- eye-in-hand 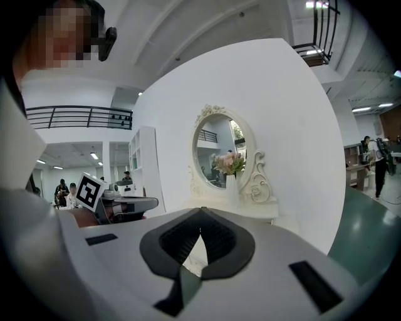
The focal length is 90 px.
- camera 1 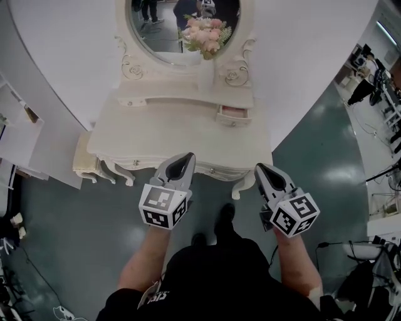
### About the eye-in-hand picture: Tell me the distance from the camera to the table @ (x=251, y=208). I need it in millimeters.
About 475 millimetres.

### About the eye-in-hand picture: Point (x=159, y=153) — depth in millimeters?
About 1338 millimetres.

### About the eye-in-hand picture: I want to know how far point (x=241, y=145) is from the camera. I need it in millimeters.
About 596 millimetres.

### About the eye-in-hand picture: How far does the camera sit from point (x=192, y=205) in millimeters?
About 714 millimetres.

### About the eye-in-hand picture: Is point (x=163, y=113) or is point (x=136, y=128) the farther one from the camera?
Point (x=136, y=128).

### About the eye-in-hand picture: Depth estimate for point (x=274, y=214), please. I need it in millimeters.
About 358 millimetres.

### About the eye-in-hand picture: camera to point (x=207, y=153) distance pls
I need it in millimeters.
About 788 millimetres.

